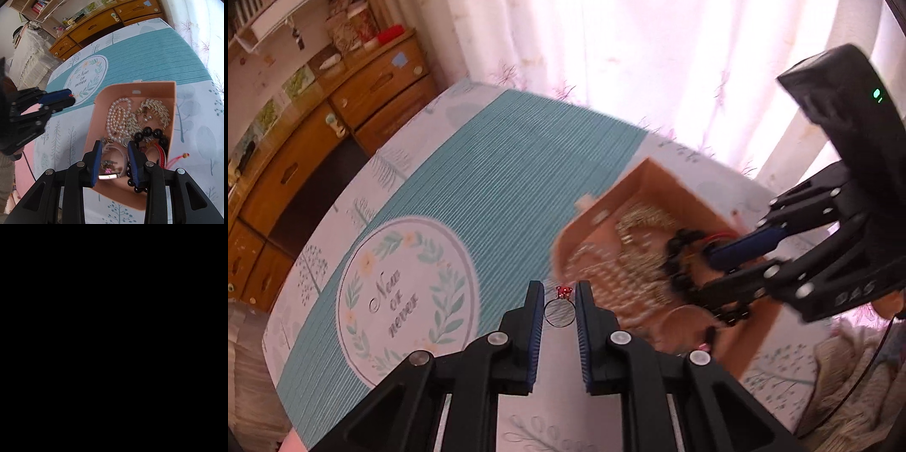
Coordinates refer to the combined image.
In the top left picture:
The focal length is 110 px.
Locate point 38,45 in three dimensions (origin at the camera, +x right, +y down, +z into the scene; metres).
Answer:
(-0.911, -0.840, 0.886)

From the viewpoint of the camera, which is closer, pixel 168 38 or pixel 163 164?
pixel 163 164

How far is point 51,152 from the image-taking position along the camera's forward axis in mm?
293

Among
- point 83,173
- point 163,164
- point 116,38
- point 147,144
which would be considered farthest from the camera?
point 116,38

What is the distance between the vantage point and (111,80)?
257 mm

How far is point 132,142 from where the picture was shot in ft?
0.36

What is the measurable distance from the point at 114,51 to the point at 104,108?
0.21 meters

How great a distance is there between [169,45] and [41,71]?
1.45 m

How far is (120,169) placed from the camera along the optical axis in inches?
6.42

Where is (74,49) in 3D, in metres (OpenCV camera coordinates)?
(-0.403, -0.679, 0.941)

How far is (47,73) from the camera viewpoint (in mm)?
1154

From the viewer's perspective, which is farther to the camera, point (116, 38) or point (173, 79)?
point (116, 38)

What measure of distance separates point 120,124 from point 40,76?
5.047 feet

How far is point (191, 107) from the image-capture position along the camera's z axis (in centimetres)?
14.0

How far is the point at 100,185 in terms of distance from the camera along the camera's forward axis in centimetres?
14.8

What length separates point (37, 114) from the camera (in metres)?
0.12

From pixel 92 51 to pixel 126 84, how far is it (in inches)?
12.69
